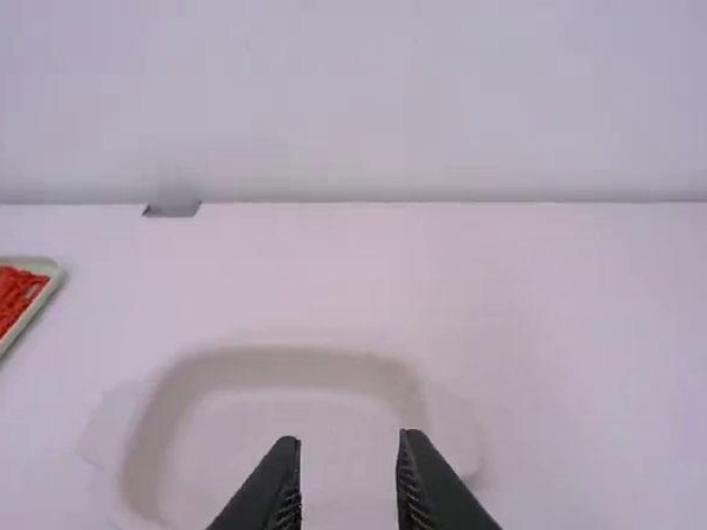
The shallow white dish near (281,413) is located 25.0 centimetres from the end effector's fingertips.
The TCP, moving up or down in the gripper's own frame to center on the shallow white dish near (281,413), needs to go 15.4 centimetres down.
